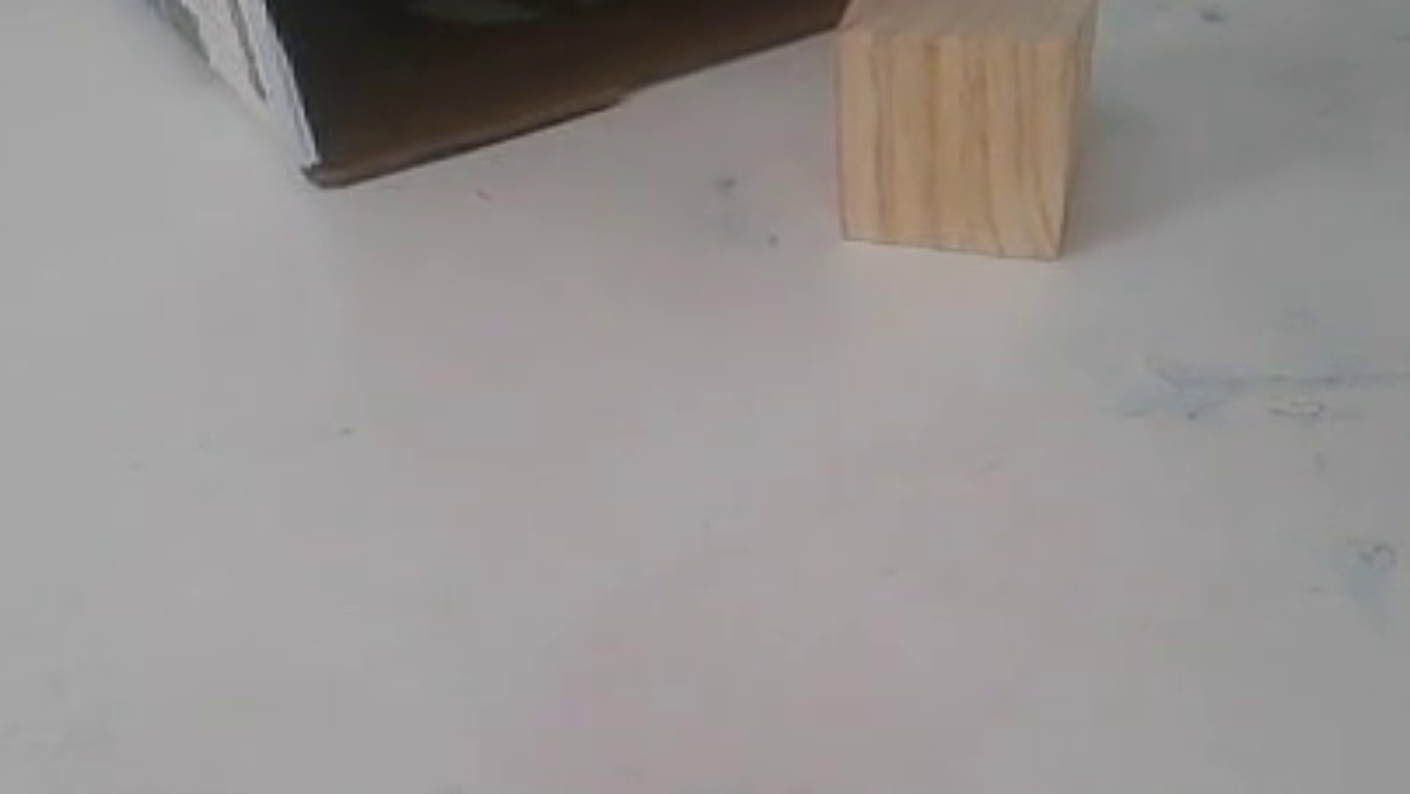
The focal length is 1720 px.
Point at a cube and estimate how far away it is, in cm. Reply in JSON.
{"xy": [970, 36], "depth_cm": 42.7}
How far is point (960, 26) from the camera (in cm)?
43.3
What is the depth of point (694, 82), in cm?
55.5
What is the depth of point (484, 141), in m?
0.523
